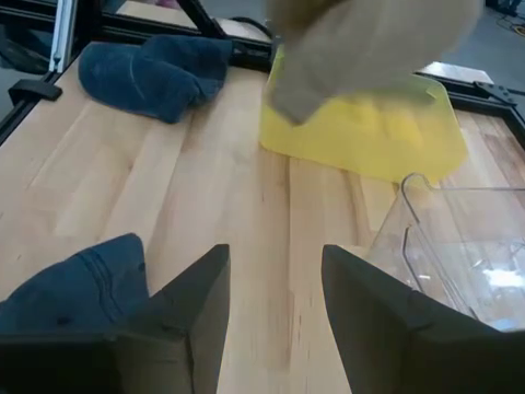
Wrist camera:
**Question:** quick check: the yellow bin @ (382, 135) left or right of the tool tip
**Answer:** right

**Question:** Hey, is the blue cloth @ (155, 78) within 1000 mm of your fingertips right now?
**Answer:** yes

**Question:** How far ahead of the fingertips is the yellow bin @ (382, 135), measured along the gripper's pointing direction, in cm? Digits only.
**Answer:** 32

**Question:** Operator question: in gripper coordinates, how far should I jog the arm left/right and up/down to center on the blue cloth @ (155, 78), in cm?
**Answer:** 13 to the left; 4 up

